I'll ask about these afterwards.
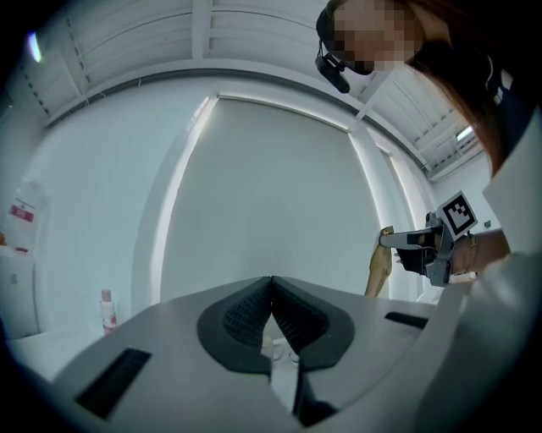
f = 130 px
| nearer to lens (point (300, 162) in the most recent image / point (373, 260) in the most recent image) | point (373, 260) in the most recent image |
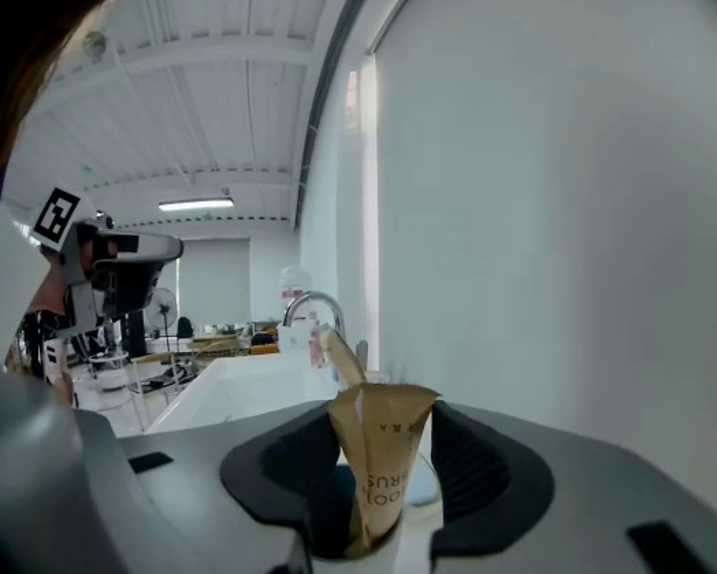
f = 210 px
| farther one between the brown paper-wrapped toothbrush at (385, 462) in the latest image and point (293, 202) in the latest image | point (293, 202) in the latest image |
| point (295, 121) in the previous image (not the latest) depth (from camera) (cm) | 113.4 |
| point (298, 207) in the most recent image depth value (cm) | 407.1 |
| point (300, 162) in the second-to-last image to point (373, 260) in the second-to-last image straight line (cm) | 85.6 |
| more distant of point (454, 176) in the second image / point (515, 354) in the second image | point (454, 176) in the second image |
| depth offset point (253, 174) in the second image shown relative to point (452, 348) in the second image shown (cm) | 250.6 |
